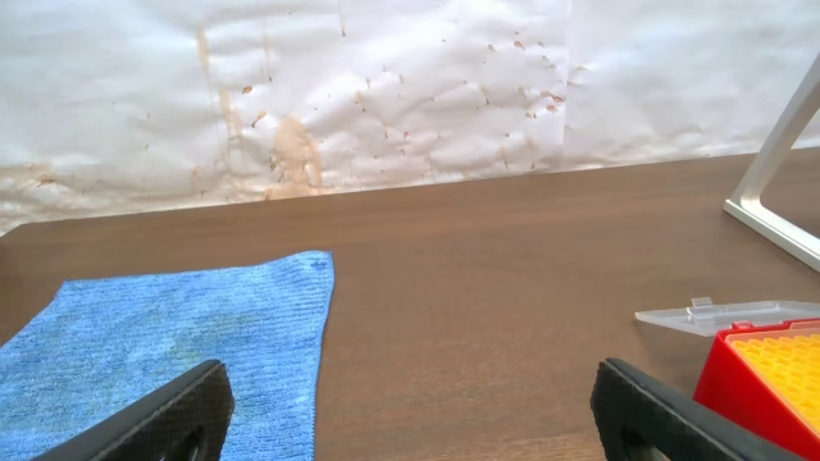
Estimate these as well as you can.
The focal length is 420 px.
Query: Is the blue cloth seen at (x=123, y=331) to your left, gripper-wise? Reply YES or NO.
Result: YES
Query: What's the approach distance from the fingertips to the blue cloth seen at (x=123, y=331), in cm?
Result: Depth-wise, along the approach, the blue cloth seen at (x=123, y=331) lies in front of the fingers by 21.5 centimetres.
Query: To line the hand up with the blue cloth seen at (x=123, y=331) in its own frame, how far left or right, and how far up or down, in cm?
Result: To line the gripper up with the blue cloth seen at (x=123, y=331) in its own frame, it should move 27.4 centimetres to the left and 18.1 centimetres down.
